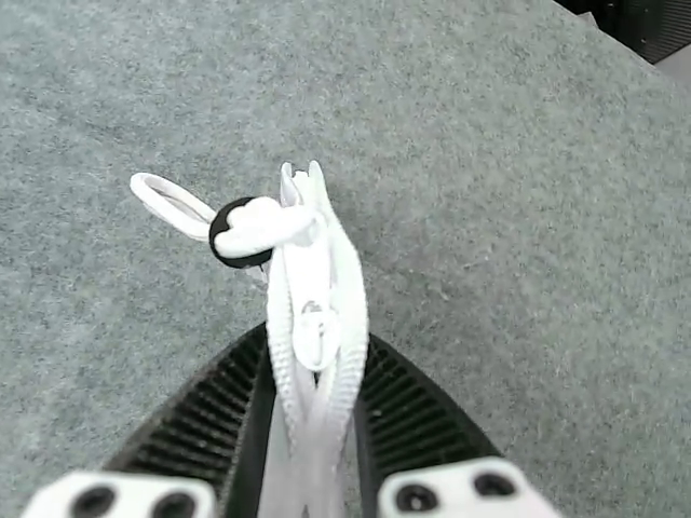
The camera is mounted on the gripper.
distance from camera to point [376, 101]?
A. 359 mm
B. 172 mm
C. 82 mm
A.
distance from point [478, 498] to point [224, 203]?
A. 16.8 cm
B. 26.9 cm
B.
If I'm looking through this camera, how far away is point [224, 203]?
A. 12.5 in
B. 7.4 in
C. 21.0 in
A.
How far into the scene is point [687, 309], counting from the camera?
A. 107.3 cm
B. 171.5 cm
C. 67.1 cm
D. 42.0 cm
D.
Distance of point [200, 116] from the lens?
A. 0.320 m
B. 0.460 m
A.
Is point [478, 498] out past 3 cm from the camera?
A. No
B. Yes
B.
